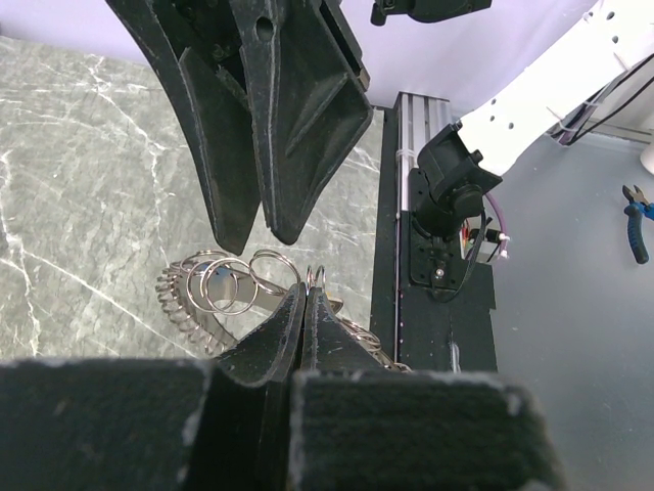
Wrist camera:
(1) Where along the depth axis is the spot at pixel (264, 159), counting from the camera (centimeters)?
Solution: About 15.0cm
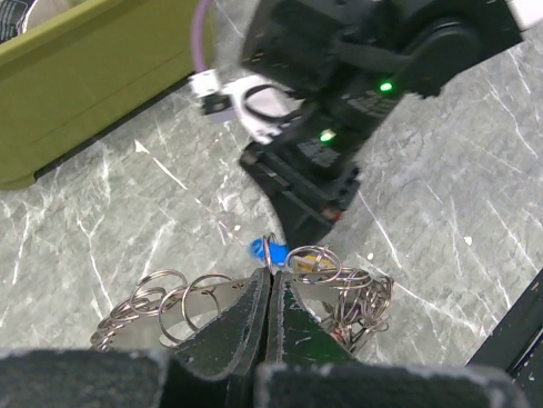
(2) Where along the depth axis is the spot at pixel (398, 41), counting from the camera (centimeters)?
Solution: About 25.9cm
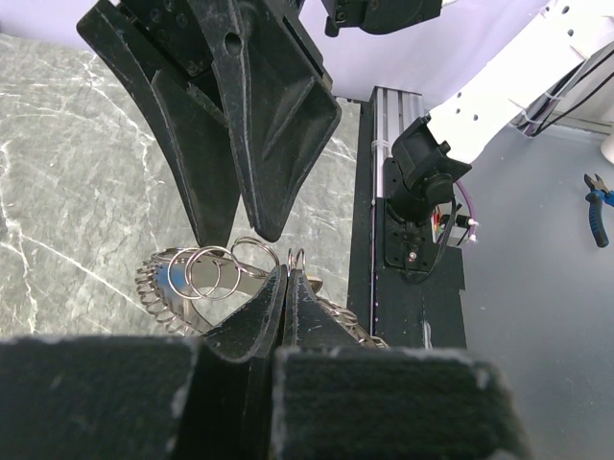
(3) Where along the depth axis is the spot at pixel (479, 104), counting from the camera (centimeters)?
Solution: About 39.2cm
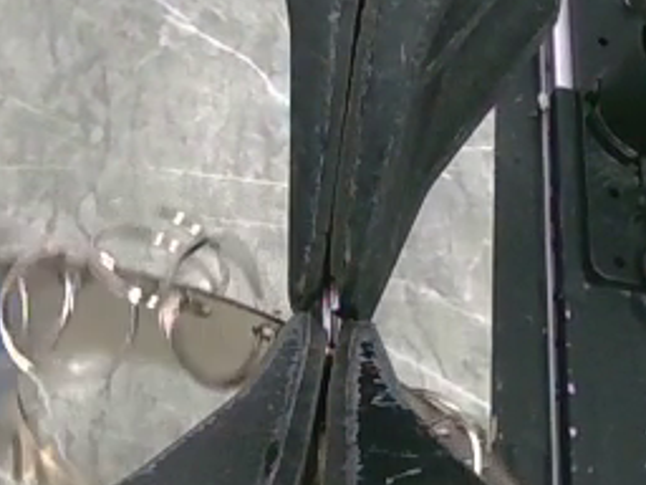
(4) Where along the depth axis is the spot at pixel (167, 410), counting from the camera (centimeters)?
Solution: About 40.6cm
